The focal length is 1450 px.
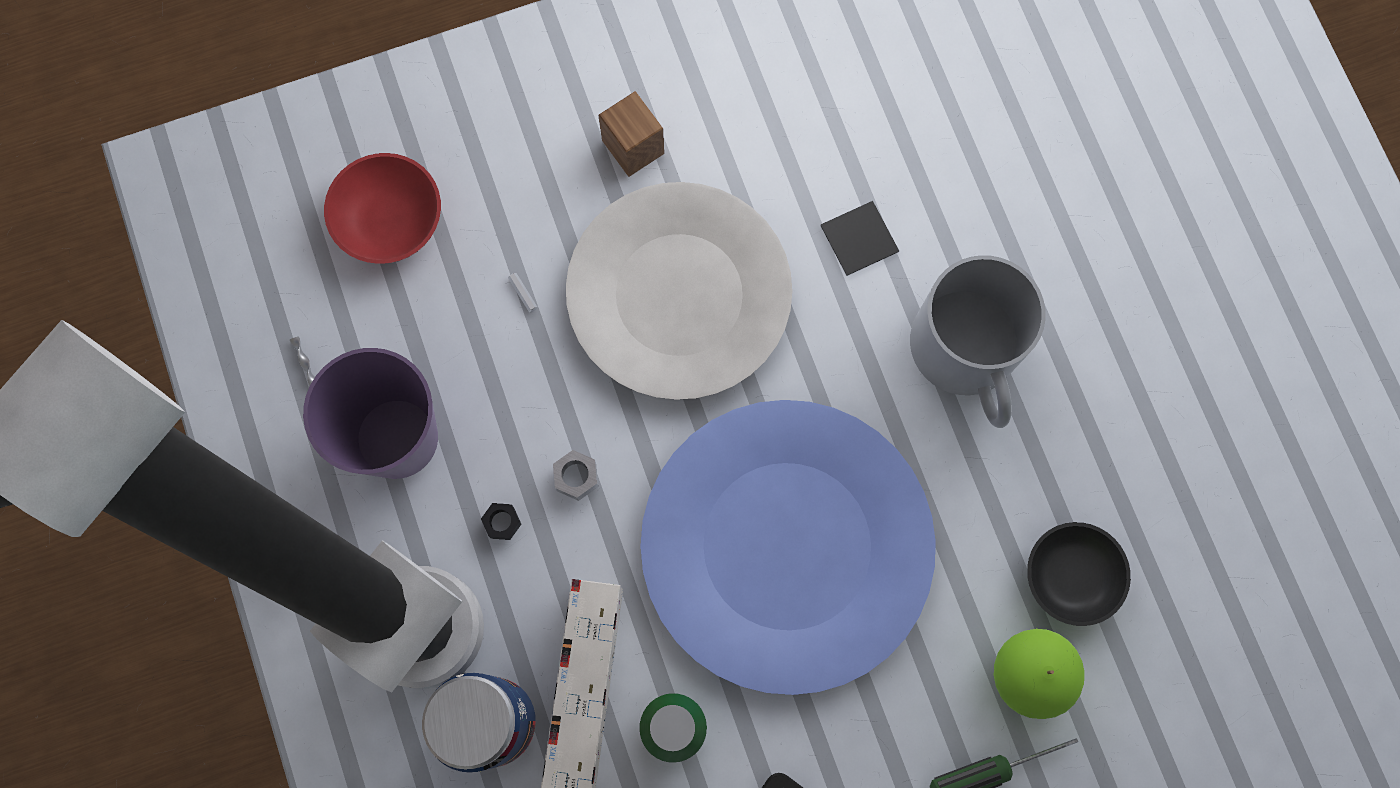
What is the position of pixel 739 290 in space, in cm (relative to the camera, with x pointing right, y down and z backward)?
(3.1, -8.2, -114.5)

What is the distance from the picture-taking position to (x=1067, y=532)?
109.5cm

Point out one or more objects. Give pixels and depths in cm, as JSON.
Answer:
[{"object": "nut", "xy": [492, 513], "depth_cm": 109.6}, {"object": "block", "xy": [631, 133], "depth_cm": 112.0}]

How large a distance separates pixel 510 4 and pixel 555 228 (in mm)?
970

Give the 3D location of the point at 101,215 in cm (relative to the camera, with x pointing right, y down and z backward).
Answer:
(-80.8, -24.1, -195.1)

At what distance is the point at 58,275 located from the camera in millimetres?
1932

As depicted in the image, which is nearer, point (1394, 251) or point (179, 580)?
point (1394, 251)

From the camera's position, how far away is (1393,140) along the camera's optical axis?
1988 millimetres

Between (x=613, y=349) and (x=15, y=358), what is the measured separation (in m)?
1.145

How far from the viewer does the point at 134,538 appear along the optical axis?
1856 mm

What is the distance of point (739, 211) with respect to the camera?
114.5 centimetres

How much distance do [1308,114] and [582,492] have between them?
26.30 inches

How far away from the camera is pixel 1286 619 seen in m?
1.095

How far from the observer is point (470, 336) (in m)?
1.139

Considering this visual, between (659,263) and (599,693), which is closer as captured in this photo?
(599,693)

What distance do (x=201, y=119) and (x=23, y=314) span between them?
2.948ft

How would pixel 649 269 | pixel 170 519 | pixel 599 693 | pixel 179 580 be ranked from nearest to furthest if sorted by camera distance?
pixel 170 519 → pixel 599 693 → pixel 649 269 → pixel 179 580

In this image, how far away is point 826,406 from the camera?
3.654 feet
